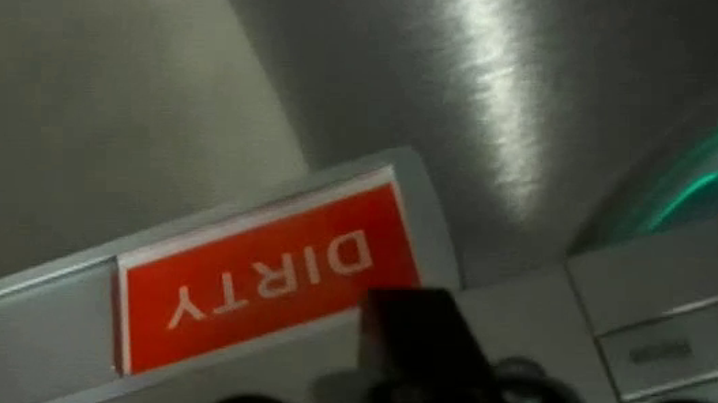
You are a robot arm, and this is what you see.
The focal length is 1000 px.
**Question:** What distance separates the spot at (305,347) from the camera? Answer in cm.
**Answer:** From the lens, the spot at (305,347) is about 22.6cm away.

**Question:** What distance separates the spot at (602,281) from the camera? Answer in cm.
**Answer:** From the lens, the spot at (602,281) is about 21.8cm away.

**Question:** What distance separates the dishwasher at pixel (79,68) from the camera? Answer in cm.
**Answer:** From the lens, the dishwasher at pixel (79,68) is about 34.2cm away.

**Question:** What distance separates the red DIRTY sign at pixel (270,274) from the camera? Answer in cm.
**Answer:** From the lens, the red DIRTY sign at pixel (270,274) is about 25.2cm away.

